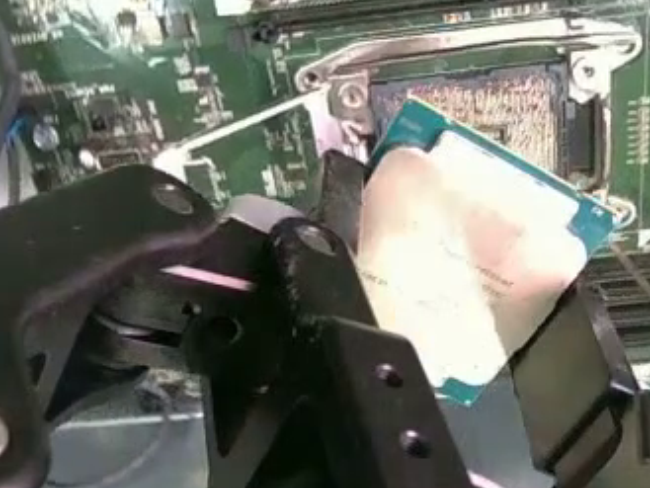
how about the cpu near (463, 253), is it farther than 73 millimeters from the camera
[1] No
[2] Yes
2
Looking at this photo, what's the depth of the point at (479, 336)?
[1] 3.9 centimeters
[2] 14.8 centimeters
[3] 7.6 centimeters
2
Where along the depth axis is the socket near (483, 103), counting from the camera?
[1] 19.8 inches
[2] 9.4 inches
2
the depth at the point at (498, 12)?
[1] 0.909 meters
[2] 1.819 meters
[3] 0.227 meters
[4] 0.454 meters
3
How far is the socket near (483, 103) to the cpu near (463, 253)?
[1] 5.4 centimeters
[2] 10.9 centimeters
2
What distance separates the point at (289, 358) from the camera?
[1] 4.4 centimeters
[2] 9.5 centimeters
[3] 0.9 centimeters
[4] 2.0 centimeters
2
